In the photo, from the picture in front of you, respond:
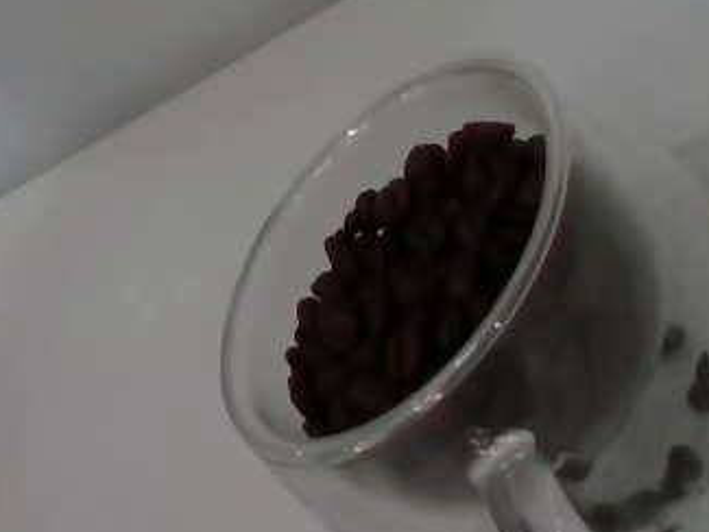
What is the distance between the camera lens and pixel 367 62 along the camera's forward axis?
1.553 feet

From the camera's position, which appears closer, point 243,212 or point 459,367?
point 459,367

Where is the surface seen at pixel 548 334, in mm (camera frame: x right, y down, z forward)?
(33, 12, 226)

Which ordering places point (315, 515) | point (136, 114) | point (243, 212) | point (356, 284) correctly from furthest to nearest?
point (136, 114) > point (243, 212) > point (315, 515) > point (356, 284)

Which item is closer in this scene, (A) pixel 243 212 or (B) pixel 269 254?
(B) pixel 269 254

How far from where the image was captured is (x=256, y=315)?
0.276 meters

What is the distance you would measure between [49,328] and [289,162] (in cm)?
14.8

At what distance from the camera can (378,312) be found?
268 mm

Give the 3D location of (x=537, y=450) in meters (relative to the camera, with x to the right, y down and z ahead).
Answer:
(0.032, 0.032, 0.232)

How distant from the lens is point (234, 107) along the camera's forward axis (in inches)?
21.18

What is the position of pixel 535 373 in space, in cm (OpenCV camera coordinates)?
(3.1, 1.8, 22.6)

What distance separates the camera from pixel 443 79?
0.892ft

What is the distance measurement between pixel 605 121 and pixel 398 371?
0.423 feet

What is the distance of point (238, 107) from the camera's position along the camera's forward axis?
1.753ft

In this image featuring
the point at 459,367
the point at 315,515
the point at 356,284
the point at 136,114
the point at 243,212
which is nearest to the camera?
the point at 459,367

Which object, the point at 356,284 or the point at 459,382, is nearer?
the point at 459,382

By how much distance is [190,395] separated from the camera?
442 millimetres

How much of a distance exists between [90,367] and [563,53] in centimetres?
22.9

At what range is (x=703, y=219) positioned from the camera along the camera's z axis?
12.10 inches

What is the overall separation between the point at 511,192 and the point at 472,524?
0.065m

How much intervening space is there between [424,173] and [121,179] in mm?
331

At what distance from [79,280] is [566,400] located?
1.192ft

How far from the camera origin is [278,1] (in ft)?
1.791
